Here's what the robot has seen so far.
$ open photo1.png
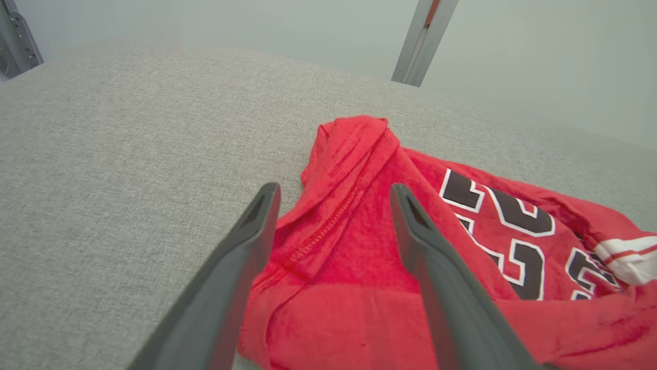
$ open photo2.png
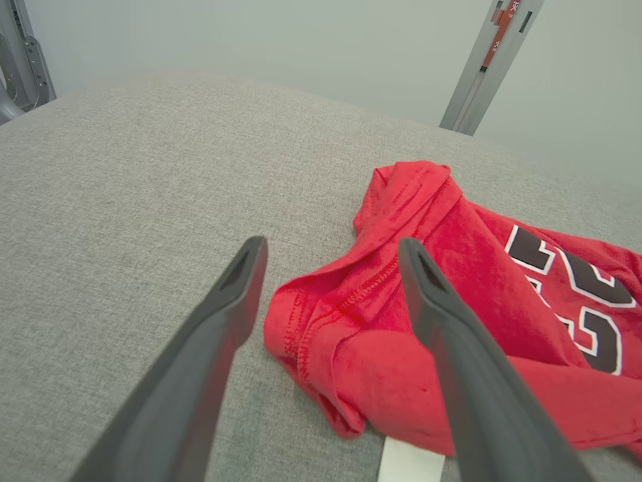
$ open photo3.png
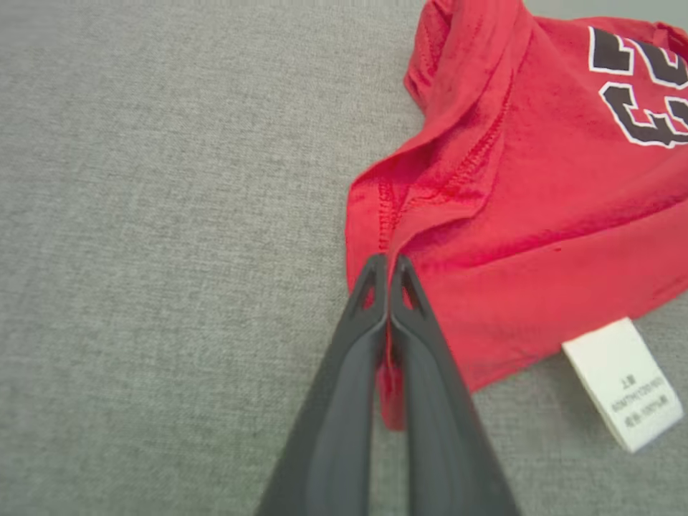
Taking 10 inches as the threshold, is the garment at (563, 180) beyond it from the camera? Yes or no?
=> no
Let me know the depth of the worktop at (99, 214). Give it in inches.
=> 4.9 inches
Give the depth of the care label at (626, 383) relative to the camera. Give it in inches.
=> 4.0 inches
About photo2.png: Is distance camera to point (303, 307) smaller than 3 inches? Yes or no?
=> no
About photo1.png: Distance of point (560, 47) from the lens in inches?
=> 24.5 inches
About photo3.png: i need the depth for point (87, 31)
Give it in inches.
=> 6.9 inches
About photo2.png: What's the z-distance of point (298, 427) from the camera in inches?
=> 5.8 inches
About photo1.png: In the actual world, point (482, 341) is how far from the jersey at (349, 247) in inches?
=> 4.7 inches
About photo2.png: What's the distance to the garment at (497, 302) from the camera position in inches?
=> 7.0 inches
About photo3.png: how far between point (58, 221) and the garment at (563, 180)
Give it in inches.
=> 7.8 inches
